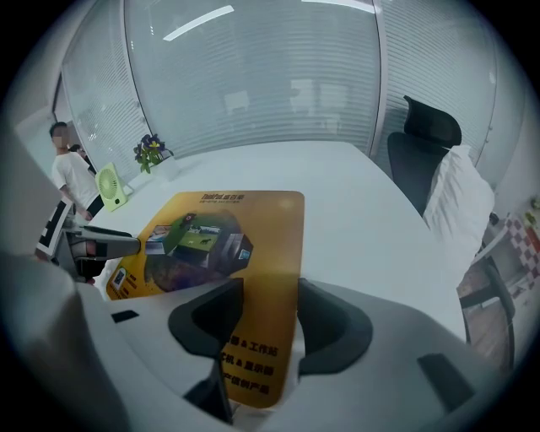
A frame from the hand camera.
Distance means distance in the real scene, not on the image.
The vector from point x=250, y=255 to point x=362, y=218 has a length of 14.9 centimeters.
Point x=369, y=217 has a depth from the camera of 14.9 centimeters.
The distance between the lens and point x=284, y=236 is 14.3 centimeters.
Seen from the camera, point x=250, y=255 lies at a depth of 13.2 centimeters.
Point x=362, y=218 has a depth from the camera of 14.8 centimeters.
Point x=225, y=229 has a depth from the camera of 16.0 centimeters.
